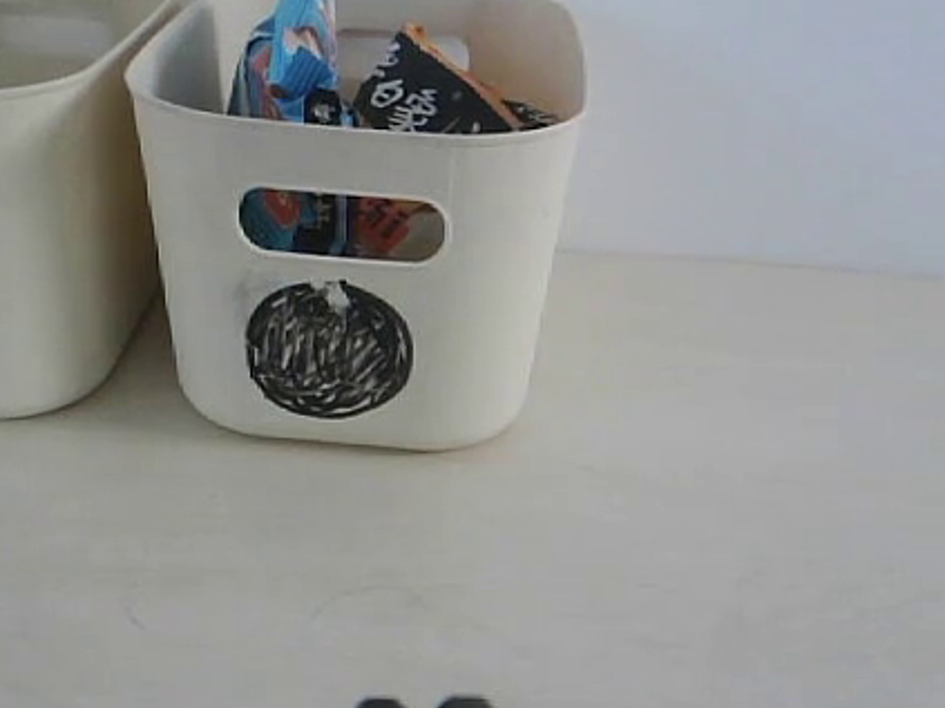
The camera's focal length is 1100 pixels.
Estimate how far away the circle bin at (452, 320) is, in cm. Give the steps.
Actual span ≈ 15.6 cm
Edge pixels: (157, 221), (559, 221)
Span in pixels = 559 − 157 = 402 px
Distance from the camera = focal length × actual span ÷ span in pixels = 1100 × 15.6 ÷ 402 = 42.7 cm
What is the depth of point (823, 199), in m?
0.632
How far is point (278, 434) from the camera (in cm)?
47.2
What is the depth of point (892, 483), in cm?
48.1
